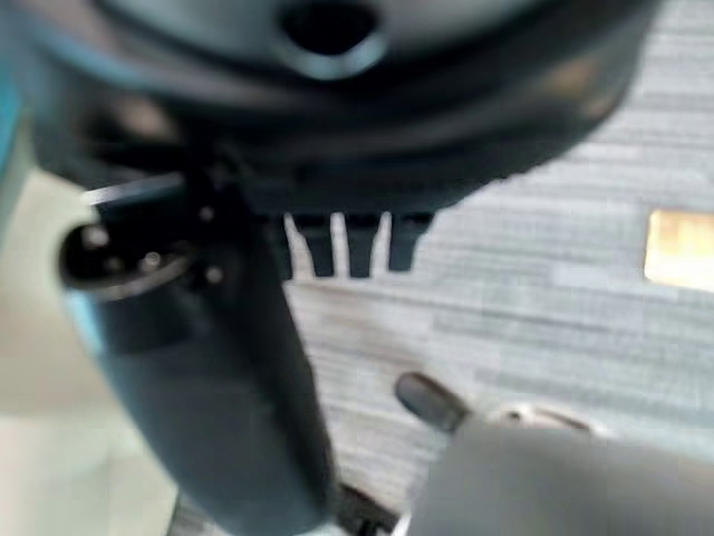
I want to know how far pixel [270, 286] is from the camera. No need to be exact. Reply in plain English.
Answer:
The estimated depth of pixel [270, 286] from the camera is 8 cm.
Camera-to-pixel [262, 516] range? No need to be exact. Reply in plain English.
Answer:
The depth of pixel [262, 516] is 10 cm.
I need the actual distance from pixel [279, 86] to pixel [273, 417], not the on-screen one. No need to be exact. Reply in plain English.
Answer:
distance from pixel [279, 86] to pixel [273, 417] is roughly 7 cm
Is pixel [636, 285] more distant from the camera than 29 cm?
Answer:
Yes.
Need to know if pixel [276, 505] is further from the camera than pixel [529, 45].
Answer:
Yes.
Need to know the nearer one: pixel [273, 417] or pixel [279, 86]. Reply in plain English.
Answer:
Comparing pixel [273, 417] with pixel [279, 86], the nearer to the camera is pixel [279, 86].
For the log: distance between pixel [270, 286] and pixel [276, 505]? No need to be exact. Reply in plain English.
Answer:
The distance of pixel [270, 286] from pixel [276, 505] is about 7 cm.
